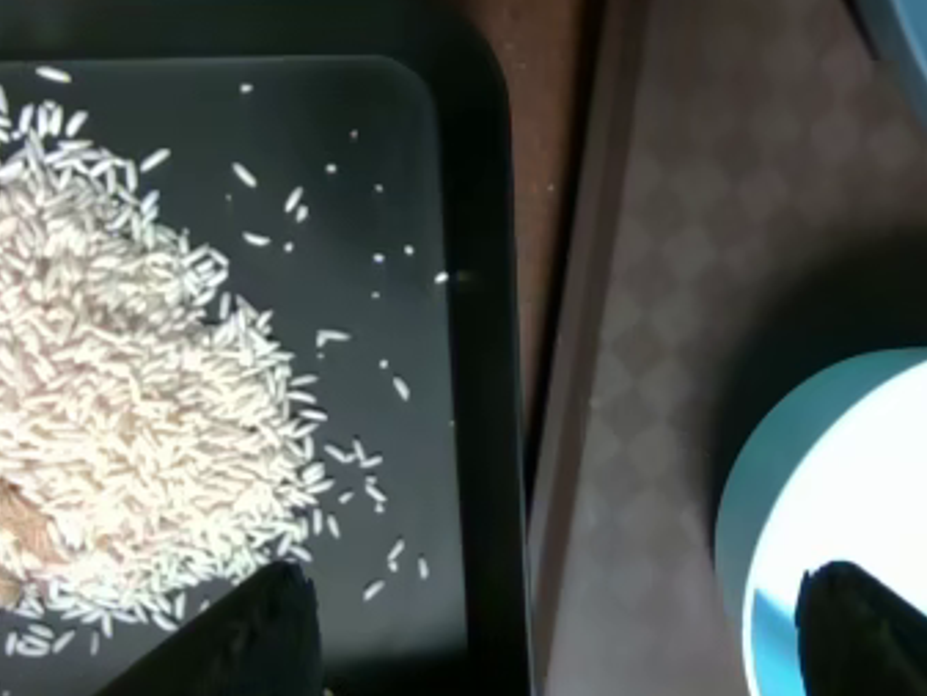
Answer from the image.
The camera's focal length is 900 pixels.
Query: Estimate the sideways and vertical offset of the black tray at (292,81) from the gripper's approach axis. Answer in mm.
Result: 58 left and 27 up
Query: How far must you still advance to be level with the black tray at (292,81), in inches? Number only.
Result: 5.1
